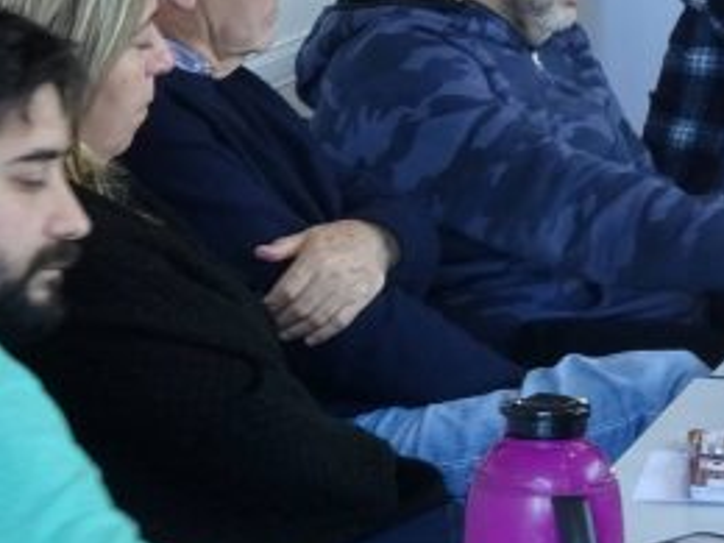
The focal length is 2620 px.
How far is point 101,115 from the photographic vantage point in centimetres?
242

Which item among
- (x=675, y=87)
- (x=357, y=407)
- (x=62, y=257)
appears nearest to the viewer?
(x=62, y=257)

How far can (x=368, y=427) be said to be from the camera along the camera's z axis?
2856 mm

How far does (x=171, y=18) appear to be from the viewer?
2.89m

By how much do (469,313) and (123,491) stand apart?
1.22 meters

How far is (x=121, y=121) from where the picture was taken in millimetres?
2437

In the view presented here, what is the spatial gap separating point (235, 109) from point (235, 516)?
63 cm

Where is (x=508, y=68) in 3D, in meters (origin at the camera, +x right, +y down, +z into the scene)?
(0.20, -0.27, 3.50)

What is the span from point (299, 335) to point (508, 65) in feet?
2.60

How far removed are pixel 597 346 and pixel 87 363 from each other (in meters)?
1.34

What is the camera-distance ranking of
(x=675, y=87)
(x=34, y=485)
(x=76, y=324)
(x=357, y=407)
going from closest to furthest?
(x=34, y=485) → (x=76, y=324) → (x=357, y=407) → (x=675, y=87)

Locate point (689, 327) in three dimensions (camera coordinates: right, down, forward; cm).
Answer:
(45, 8, 358)

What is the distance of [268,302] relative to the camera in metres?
2.77

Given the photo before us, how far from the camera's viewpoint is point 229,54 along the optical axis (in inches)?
116

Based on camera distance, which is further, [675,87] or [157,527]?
[675,87]

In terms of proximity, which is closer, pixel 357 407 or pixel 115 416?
pixel 115 416

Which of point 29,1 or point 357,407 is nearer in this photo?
point 29,1

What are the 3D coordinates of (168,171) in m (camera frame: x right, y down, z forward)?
(-0.20, -0.10, 2.71)

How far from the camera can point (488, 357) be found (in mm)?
3067

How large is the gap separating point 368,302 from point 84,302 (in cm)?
68

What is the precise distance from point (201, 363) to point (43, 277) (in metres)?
0.45

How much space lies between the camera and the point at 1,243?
70.8 inches

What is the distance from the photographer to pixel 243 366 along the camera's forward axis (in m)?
2.32
